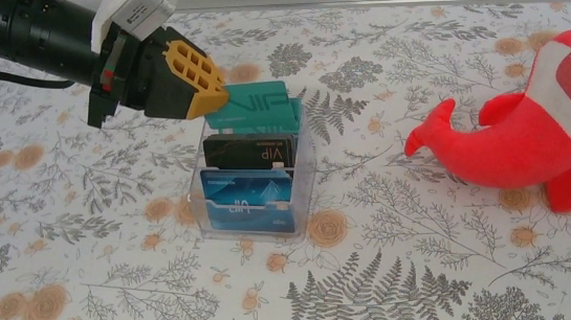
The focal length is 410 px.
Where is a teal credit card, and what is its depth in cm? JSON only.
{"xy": [259, 107], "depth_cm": 38.0}
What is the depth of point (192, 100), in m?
0.34
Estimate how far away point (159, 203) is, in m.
0.45
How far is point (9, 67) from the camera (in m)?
0.63
